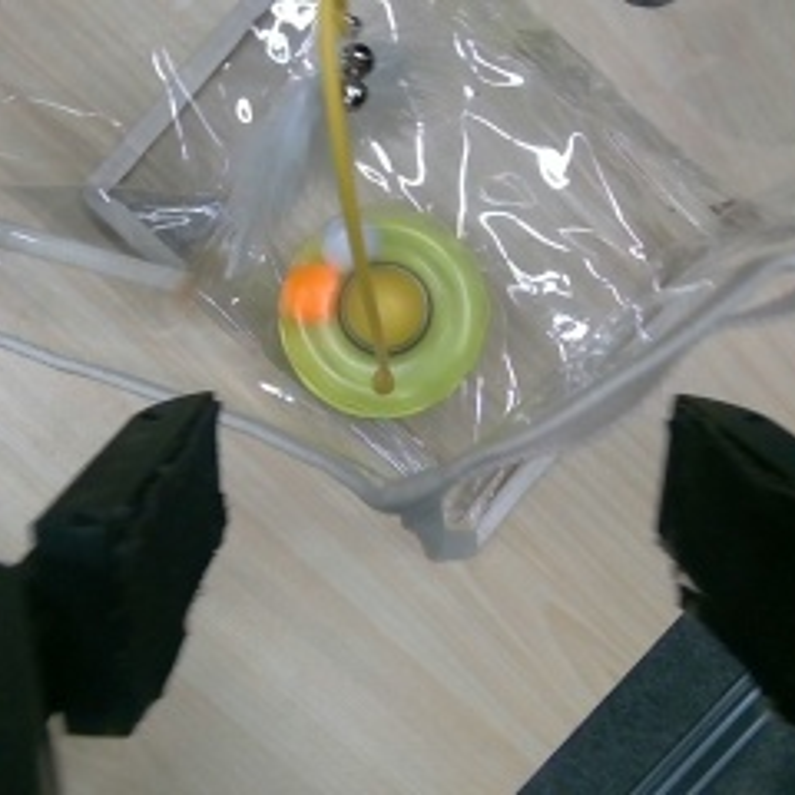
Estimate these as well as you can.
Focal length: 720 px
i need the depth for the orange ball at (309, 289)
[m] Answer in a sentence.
Along the camera's viewing axis, the orange ball at (309, 289) is 0.297 m out.
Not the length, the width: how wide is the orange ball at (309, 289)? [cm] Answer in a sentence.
Side to side, the width of the orange ball at (309, 289) is about 2.2 cm.
